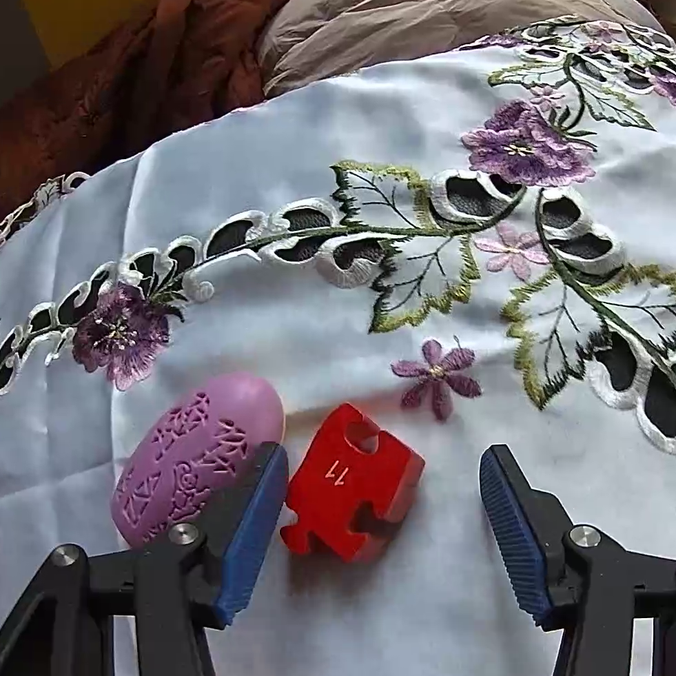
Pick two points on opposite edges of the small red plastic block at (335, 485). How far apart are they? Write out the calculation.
Real span: about 3.4 cm
Edge pixels: (299, 466), (400, 521)
Span in the image = sqrt((400 - 299)^2 + (521 - 466)^2) = 115 px
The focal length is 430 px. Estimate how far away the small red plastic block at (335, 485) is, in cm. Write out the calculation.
Depth = focal length * real span / span in the image = 430 * 3.4 / 115 = 12.7 cm
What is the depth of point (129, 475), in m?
0.12
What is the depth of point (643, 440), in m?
0.12
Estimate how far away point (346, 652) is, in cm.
10.7
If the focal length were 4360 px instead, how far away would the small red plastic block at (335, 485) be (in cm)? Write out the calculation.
Depth = focal length * real span / span in the image = 4360 * 3.4 / 115 = 128.9 cm
